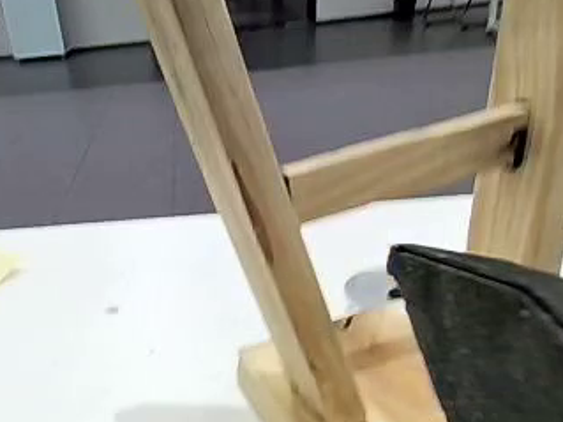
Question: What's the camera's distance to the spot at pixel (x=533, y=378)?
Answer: 7.1 cm

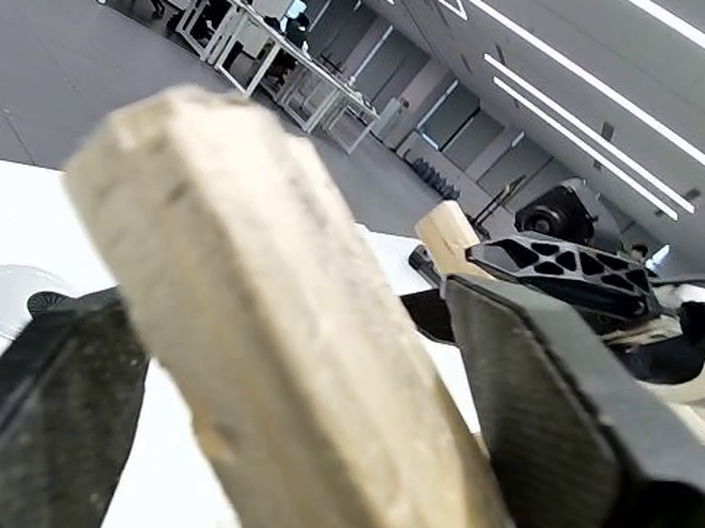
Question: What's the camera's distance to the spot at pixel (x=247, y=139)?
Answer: 6.3 cm

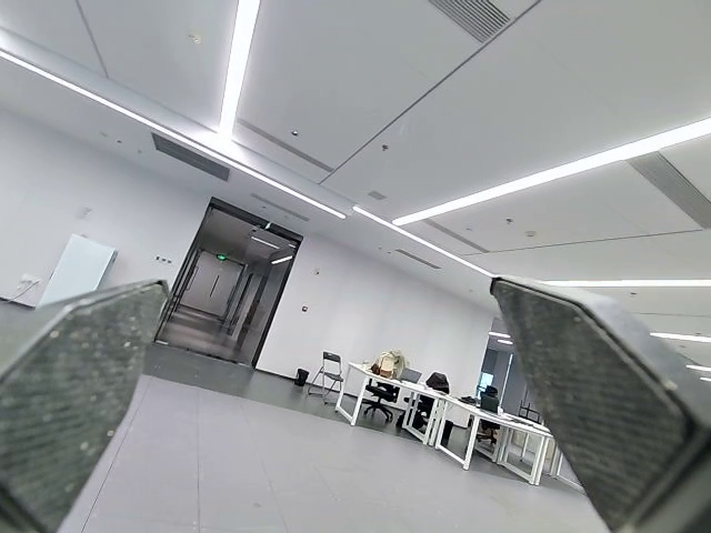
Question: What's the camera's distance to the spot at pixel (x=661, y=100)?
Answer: 172.7 cm

